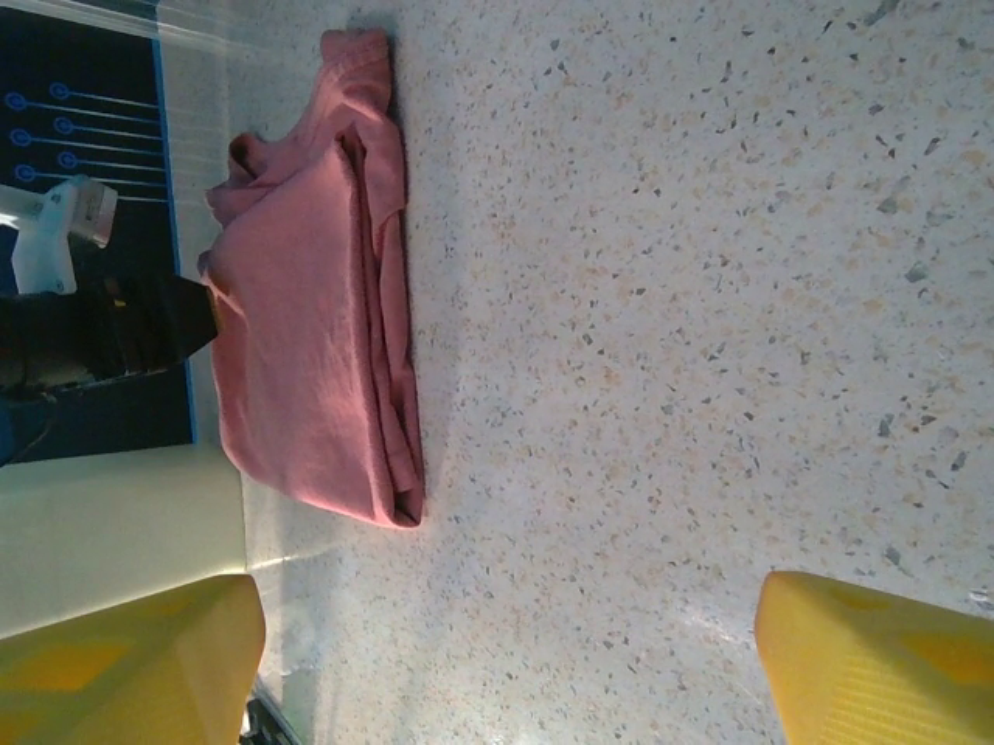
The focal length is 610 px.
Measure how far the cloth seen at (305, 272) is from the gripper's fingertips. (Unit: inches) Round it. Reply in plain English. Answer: The distance separating the cloth seen at (305, 272) from the fingertips is 12 inches.
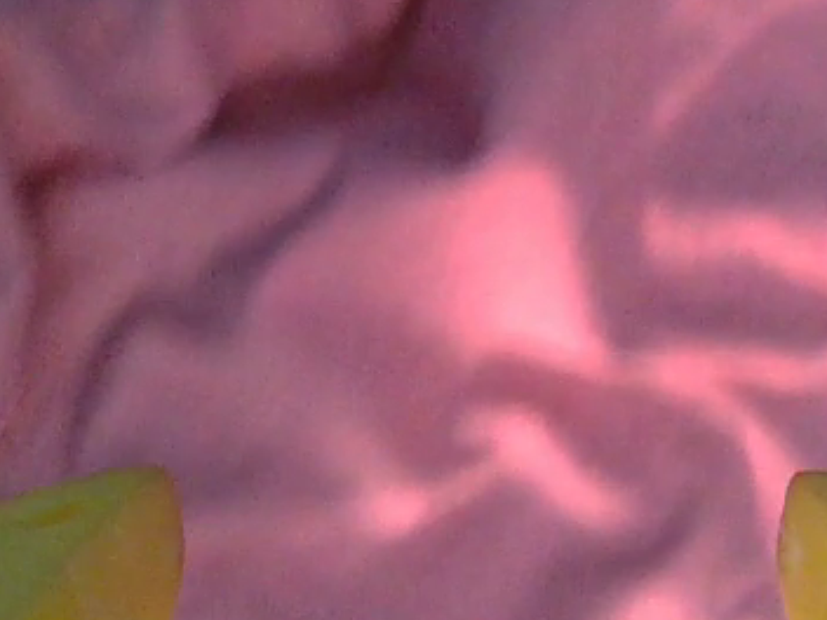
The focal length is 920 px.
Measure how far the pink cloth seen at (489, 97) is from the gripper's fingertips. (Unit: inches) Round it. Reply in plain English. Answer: The distance separating the pink cloth seen at (489, 97) from the fingertips is 6 inches.
